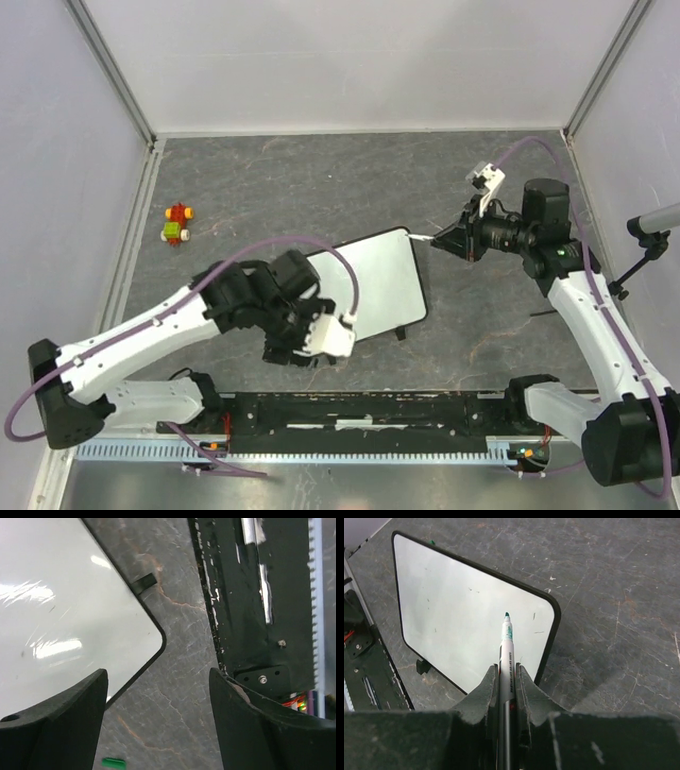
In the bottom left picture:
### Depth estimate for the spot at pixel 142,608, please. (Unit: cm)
25.9cm.

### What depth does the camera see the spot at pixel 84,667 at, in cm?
21.8cm.

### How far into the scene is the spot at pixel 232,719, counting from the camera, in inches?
3.8in.

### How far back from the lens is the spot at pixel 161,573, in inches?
10.6in.

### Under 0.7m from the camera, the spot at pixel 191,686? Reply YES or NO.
YES.

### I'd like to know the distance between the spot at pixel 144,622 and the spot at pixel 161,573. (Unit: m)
0.062m.

